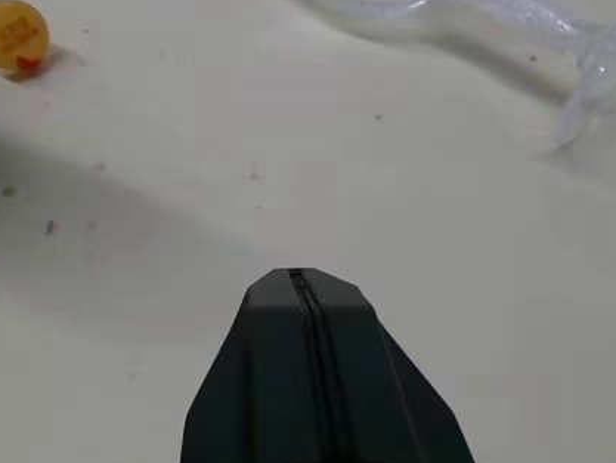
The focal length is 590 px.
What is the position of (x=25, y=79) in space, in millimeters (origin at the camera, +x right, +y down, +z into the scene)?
(-125, -68, 245)

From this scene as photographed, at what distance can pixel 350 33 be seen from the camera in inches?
11.03

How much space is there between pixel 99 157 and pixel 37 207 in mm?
32

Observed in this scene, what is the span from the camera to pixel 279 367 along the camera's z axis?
0.066m

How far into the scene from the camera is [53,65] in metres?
0.252

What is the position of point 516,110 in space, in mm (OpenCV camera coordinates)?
(88, -52, 259)

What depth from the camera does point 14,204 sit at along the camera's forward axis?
20.8cm

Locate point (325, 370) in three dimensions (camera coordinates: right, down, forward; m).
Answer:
(0.002, 0.016, 0.067)

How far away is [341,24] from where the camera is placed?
0.283 meters

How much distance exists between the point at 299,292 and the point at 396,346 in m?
0.015

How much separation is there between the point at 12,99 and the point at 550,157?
0.226 meters

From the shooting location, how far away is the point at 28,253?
19.7cm

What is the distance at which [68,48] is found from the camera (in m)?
0.259

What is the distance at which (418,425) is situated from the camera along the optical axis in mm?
65

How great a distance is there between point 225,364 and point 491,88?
0.229m

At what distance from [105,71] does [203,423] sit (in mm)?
226

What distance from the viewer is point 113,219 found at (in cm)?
20.9
